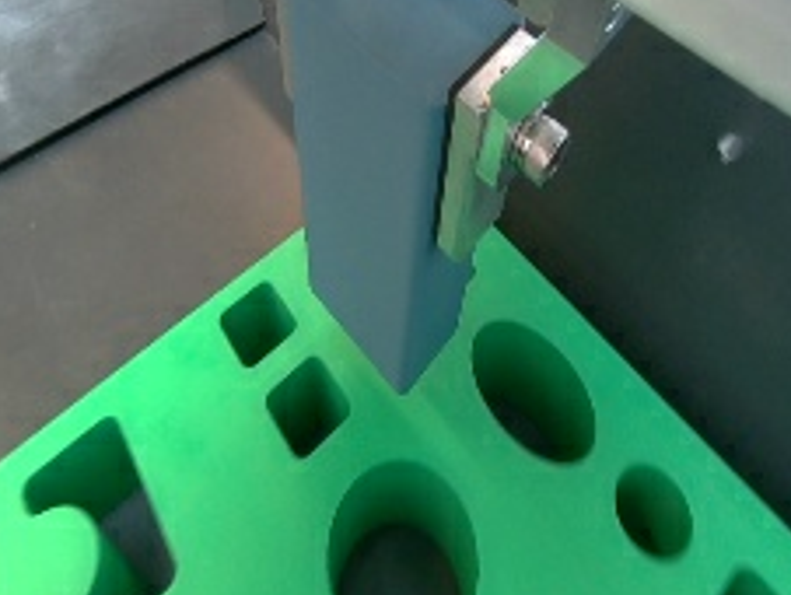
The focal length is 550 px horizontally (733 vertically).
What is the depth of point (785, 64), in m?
0.062
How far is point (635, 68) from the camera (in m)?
0.216
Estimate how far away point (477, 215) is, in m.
0.129
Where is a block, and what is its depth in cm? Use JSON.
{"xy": [218, 516], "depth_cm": 19.9}
